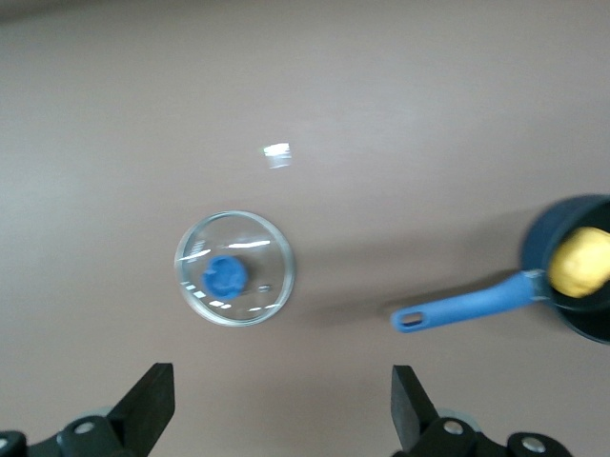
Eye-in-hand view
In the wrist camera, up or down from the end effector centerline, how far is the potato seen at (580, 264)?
2 mm up.
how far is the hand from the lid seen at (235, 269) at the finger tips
336 mm.
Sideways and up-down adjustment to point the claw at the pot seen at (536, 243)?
286 mm right, then 25 mm up.
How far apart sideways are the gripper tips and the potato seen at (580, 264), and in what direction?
331 mm right.
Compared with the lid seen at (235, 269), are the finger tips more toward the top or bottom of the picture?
Bottom.
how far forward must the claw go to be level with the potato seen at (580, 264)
268 mm.
